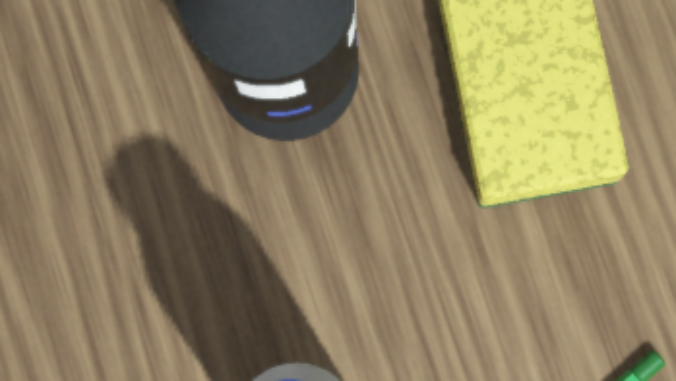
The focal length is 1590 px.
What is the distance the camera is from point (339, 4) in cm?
51.3

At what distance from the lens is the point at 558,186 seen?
620 mm

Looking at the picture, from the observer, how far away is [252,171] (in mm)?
650

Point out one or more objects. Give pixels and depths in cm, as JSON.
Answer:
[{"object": "sponge", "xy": [531, 82], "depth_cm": 62.3}]

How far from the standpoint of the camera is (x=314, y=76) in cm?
55.4

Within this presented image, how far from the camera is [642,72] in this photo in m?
0.65
